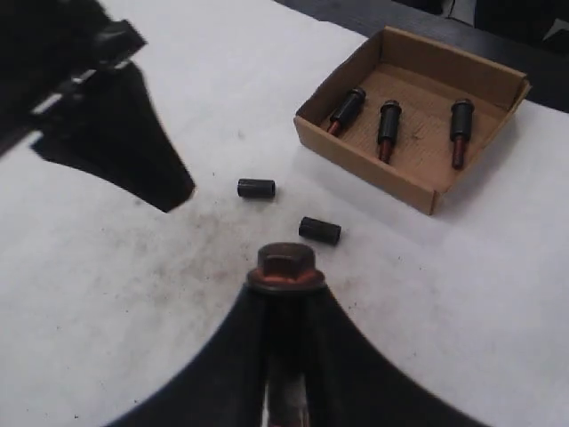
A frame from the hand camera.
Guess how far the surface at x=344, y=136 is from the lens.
17.4 inches
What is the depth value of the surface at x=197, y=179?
17.6 inches
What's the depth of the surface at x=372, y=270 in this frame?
14.3 inches
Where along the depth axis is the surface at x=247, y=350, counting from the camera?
3.2 inches
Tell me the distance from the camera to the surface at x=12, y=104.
6.7 inches
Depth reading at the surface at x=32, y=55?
7.2 inches
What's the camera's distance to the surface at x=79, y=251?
16.6 inches
